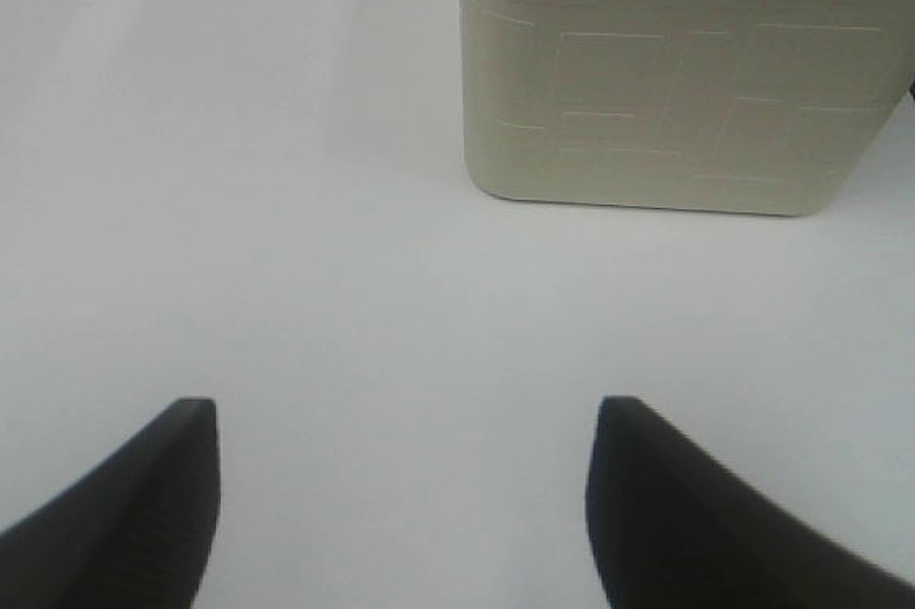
Relative to my fingertips, how far to the side is the beige bin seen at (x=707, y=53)?
Answer:
Estimate: 15 centimeters to the right.
Tell me how much farther the gripper must advance to line up with the beige bin.
Answer:
I'd say 27 centimeters.
Looking at the wrist feed, should the fingers be moved up or down to point at the beige bin?
Answer:
Direction: up.
